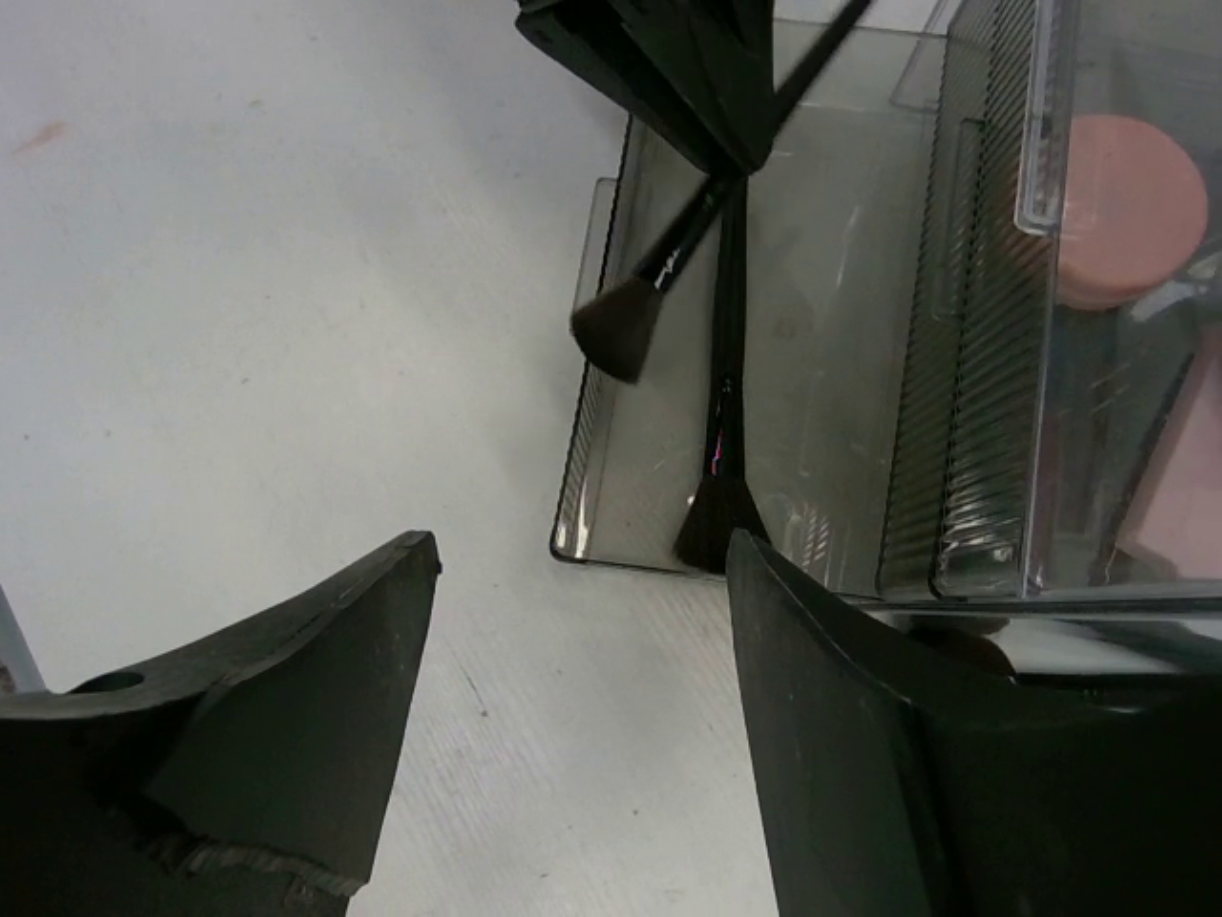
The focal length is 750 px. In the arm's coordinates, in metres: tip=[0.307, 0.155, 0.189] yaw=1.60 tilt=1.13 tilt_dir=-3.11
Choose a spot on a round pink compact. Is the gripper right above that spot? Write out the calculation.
Round pink compact: pixel (1127, 182)
Going straight down, the gripper lands at: (598, 608)
Gap right in the image: about 0.150 m
Gap up in the image: about 0.111 m
Image right, in the arm's axes = (cos(yaw), sin(yaw)) = (cos(1.60), sin(1.60)) = (-0.029, 1.000)
Image up, in the arm's axes = (-sin(yaw), cos(yaw)) = (-1.000, -0.029)
Move = gap right * image right + gap up * image up = 0.150 * (-0.029, 1.000) + 0.111 * (-1.000, -0.029) = (-0.115, 0.147) m
Goal = tip + move = (0.307, 0.155) + (-0.115, 0.147) = (0.192, 0.302) m
Length of the move = sqrt((-0.115)^2 + 0.147^2) = 0.187 m
Lined up (within 0.02 m)? 0.187 >= 0.02, so no
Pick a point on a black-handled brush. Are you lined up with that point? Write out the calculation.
Black-handled brush: pixel (623, 327)
Going straight down, the gripper lands at: (598, 608)
Gap right in the image: about 0.008 m
Gap up in the image: about 0.083 m
Image right, in the arm's axes = (cos(yaw), sin(yaw)) = (cos(1.60), sin(1.60)) = (-0.029, 1.000)
Image up, in the arm's axes = (-sin(yaw), cos(yaw)) = (-1.000, -0.029)
Move = gap right * image right + gap up * image up = 0.008 * (-0.029, 1.000) + 0.083 * (-1.000, -0.029) = (-0.083, 0.006) m
Goal = tip + move = (0.307, 0.155) + (-0.083, 0.006) = (0.224, 0.161) m
Length of the move = sqrt((-0.083)^2 + 0.006^2) = 0.083 m
Lined up (within 0.02 m)? 0.083 >= 0.02, so no
